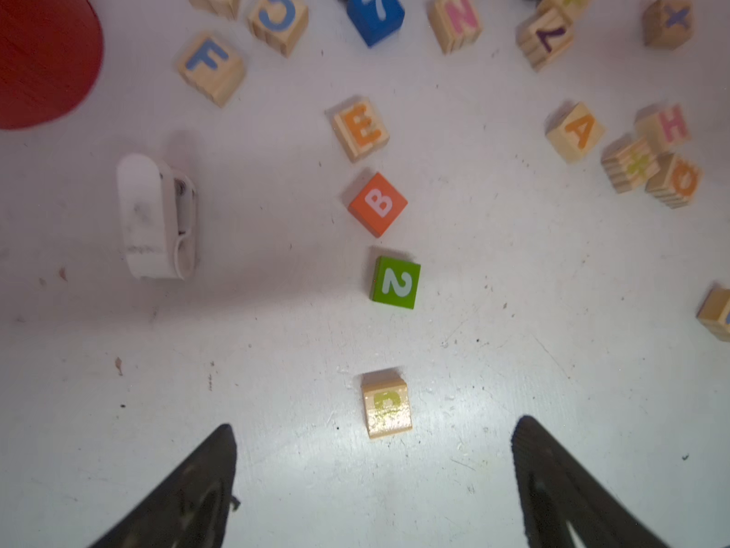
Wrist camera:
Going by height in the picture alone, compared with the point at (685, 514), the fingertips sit higher.
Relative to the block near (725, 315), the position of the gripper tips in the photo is lower.
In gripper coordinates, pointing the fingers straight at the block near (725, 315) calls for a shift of 28.8 cm right and 5.3 cm down.
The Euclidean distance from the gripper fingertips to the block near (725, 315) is 32.4 cm.
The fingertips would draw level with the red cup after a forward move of 12.1 cm.
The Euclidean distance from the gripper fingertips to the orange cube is 14.6 cm.
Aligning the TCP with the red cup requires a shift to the left.
